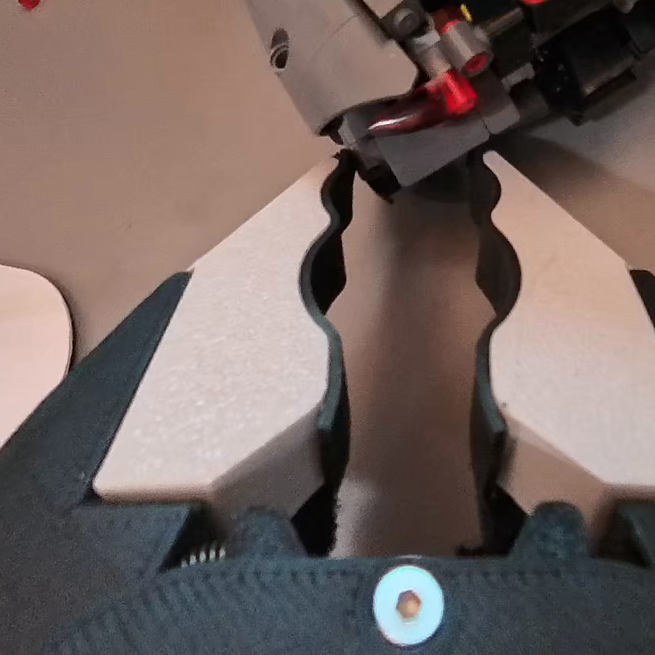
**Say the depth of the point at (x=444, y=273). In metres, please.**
Approximately 0.153 metres

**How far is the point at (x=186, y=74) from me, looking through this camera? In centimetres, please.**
Approximately 19.5 centimetres

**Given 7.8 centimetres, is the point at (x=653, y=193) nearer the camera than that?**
No

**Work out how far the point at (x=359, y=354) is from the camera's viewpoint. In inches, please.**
Approximately 6.3 inches

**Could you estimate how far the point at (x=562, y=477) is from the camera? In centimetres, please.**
Approximately 6.6 centimetres

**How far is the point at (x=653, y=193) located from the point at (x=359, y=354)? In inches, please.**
Approximately 3.6 inches

